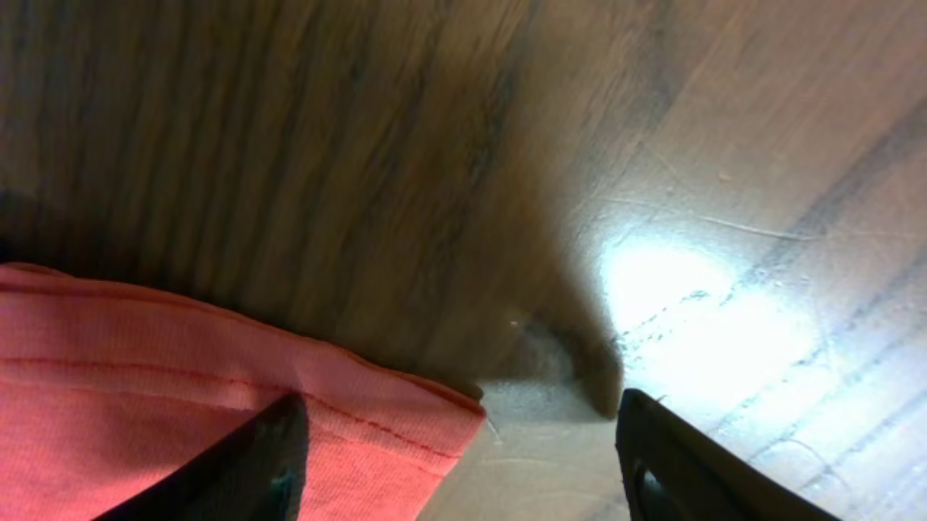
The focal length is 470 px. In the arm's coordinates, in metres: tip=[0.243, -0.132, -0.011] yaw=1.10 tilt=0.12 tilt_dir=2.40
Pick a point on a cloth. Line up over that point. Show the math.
Cloth: at (139, 369)
Where the gripper would land: (457, 421)
Offset right in the image ≈ -0.061 m
Offset up in the image ≈ 0.014 m
Image right, in the arm's axes = (cos(yaw), sin(yaw)) = (cos(1.10), sin(1.10)) = (0.454, 0.891)
Image up, in the arm's axes = (-sin(yaw), cos(yaw)) = (-0.891, 0.454)
Move = offset right * image right + offset up * image up = -0.061 * (0.454, 0.891) + 0.014 * (-0.891, 0.454) = (-0.040, -0.048) m
New position = tip + move = (0.243, -0.132) + (-0.040, -0.048) = (0.203, -0.180) m
Length of the move = sqrt((-0.040)^2 + (-0.048)^2) = 0.062 m
Already lined up (within 0.02 m)? 0.062 >= 0.02, so no
